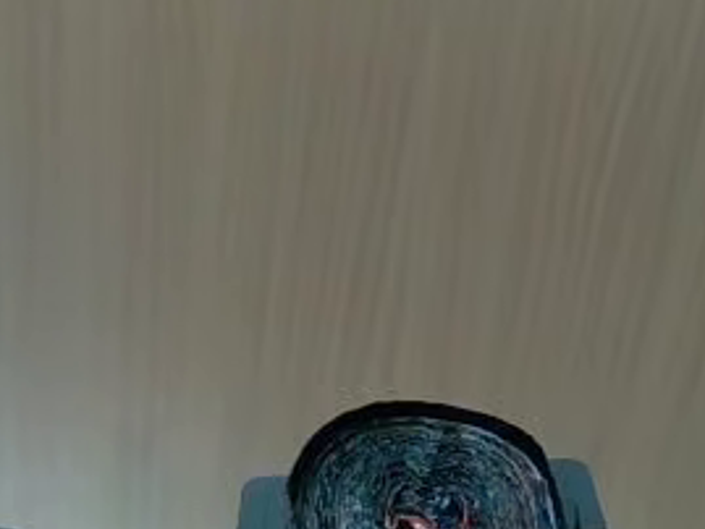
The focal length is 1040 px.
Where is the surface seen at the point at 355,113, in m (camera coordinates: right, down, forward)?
(0.001, -0.064, 0.437)

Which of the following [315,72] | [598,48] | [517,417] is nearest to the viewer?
[598,48]

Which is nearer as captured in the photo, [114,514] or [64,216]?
[64,216]

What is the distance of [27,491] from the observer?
1.864 feet

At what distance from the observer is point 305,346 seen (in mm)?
486

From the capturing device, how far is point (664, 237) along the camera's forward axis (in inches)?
16.42

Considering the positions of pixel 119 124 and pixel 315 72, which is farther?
pixel 119 124

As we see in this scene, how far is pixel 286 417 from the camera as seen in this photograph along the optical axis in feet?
1.651

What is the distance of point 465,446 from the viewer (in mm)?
149

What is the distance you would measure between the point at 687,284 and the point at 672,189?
41mm

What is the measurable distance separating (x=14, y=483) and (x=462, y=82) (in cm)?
33.2

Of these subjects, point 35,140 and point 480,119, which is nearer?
point 480,119

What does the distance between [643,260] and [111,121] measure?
0.800 feet

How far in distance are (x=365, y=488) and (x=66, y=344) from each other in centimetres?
40.8

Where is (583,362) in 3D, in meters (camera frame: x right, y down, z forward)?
(0.100, 0.042, 0.448)

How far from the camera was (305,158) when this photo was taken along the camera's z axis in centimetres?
45.1

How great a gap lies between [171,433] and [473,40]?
0.824ft

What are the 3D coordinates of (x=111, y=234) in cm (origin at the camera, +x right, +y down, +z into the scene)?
(-11.4, -1.5, 49.4)

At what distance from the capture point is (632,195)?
41.5 cm

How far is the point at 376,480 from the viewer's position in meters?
0.145

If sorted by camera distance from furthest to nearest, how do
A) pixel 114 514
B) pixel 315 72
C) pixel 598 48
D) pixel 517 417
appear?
pixel 114 514 → pixel 517 417 → pixel 315 72 → pixel 598 48

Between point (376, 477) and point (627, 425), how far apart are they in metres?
0.331

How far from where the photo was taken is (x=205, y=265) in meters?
0.486
